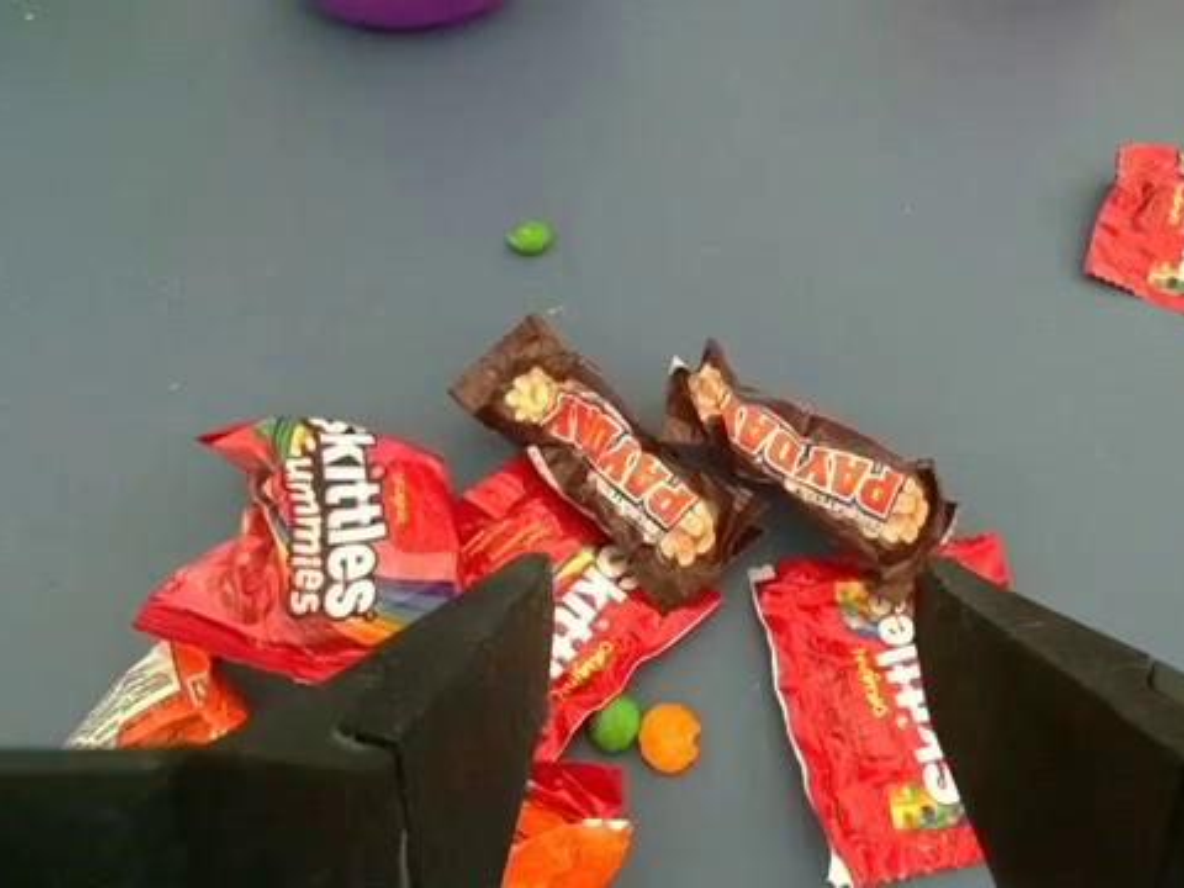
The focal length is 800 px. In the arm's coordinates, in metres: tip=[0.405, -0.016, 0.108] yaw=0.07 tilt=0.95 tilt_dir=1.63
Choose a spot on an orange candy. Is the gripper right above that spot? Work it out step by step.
Orange candy: at (669, 728)
Where the gripper would land: (698, 766)
Offset right in the picture ≈ -0.007 m
Offset up in the picture ≈ 0.008 m
Picture right, in the arm's axes = (cos(yaw), sin(yaw)) = (cos(0.07), sin(0.07)) = (0.998, 0.070)
Picture up, in the arm's axes = (-sin(yaw), cos(yaw)) = (-0.070, 0.998)
Move = offset right · picture right + offset up · picture up = -0.007 · (0.998, 0.070) + 0.008 · (-0.070, 0.998) = (-0.008, 0.007) m
Goal = tip + move = (0.405, -0.016) + (-0.008, 0.007) = (0.397, -0.009) m
Length of the move = √((-0.008)² + 0.007²) = 0.011 m
Lined up (within 0.02 m)? 0.011 < 0.02, so yes
